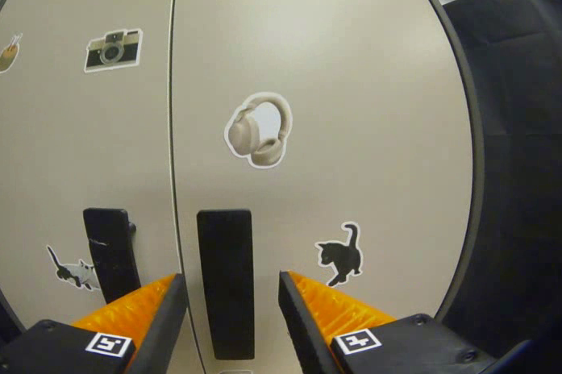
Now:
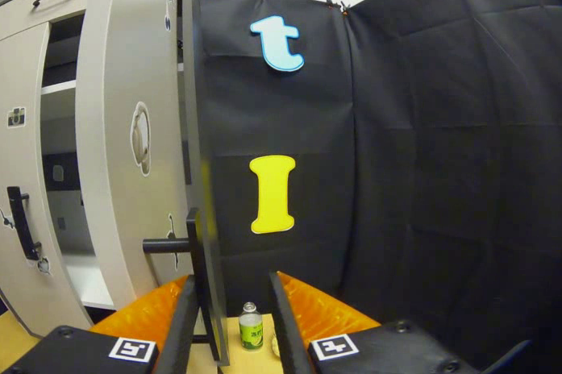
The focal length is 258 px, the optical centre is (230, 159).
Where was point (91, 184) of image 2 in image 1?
moved
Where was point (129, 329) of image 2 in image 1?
on the gripper
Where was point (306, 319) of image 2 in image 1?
on the gripper
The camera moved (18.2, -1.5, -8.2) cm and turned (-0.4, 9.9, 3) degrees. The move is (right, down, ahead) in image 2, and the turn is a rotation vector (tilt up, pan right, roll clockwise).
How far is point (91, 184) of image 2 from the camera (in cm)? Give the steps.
Same point in image 1: it moved, so can't triangulate
Depth by eye ≈ 10.8 cm
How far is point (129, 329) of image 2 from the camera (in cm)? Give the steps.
Same point in image 1: it moves with the camera, so can't triangulate
Depth by eye ≈ 7.8 cm
